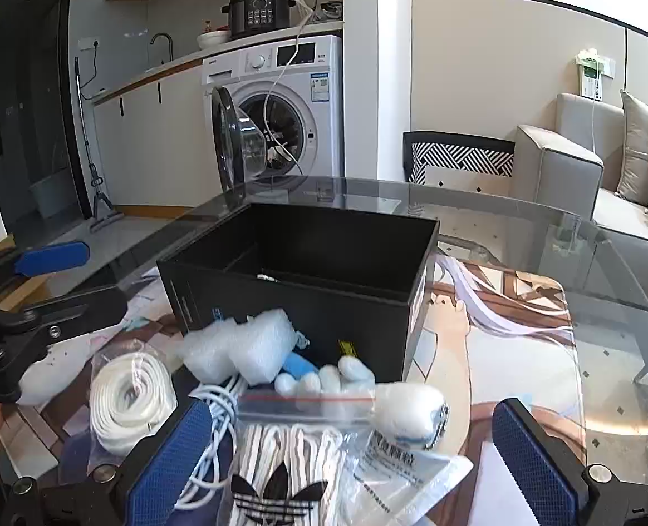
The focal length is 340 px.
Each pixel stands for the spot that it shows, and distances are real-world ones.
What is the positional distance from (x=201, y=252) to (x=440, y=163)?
1530 mm

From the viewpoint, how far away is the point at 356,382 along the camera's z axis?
16.7 centimetres

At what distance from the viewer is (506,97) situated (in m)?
1.281

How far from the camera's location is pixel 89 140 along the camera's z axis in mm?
1816

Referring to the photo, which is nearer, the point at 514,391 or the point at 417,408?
the point at 417,408

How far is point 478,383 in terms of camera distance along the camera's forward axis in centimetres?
19.8

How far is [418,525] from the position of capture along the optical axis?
0.399 ft

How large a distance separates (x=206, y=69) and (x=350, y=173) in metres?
0.783

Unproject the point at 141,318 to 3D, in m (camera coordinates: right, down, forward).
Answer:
(-0.176, 0.048, 0.291)

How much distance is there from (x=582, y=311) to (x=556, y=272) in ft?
0.269

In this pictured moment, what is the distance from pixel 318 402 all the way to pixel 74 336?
4.86 inches

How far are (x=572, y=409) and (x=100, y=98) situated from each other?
8.359ft

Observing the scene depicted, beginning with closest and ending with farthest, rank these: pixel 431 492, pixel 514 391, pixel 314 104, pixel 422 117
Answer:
pixel 431 492 < pixel 514 391 < pixel 314 104 < pixel 422 117

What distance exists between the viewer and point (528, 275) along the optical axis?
1.018 feet

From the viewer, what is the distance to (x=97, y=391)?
176mm

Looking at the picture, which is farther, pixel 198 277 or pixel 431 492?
pixel 198 277

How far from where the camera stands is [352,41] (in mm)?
1003

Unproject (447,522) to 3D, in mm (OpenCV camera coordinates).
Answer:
(58, 123, 120)

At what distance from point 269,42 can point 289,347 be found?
4.418ft

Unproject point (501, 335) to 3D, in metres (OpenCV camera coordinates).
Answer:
(0.138, 0.054, 0.237)

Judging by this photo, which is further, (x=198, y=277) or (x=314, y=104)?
(x=314, y=104)

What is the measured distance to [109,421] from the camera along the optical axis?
16.0 centimetres

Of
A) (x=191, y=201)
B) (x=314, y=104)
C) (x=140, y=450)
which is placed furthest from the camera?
(x=191, y=201)
